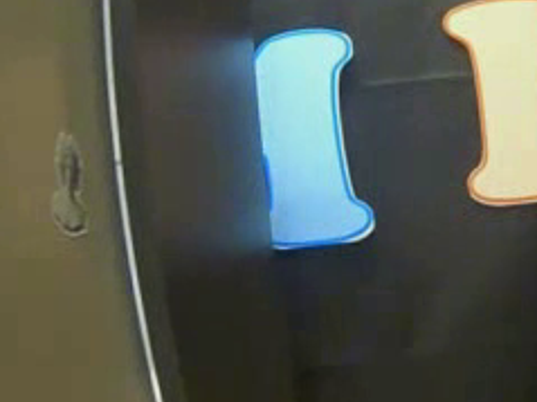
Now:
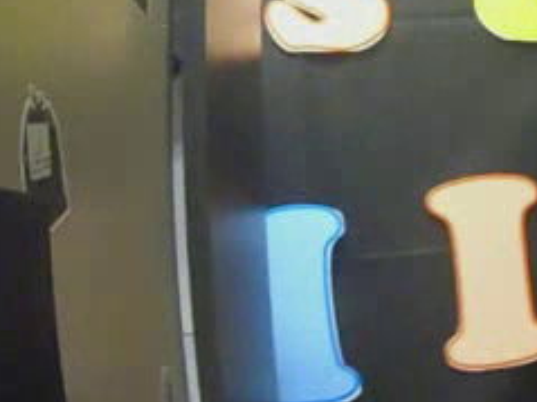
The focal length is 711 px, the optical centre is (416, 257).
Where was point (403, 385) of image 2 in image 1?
[420, 222]
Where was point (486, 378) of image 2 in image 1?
[512, 215]
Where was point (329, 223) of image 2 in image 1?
[335, 48]
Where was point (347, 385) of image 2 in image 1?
[358, 221]
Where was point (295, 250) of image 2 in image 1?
[296, 76]
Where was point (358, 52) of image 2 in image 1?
out of view
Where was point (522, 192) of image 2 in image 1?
out of view
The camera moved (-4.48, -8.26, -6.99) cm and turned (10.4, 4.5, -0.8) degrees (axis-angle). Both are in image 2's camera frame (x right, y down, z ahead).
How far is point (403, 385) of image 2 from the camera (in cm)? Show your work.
In image 1: (420, 222)
Lens distortion: too large to triangulate
Depth by eye ≈ 95.2 cm
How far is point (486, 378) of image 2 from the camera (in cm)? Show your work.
In image 1: (512, 215)
Lens distortion: too large to triangulate
Depth by eye ≈ 98.5 cm
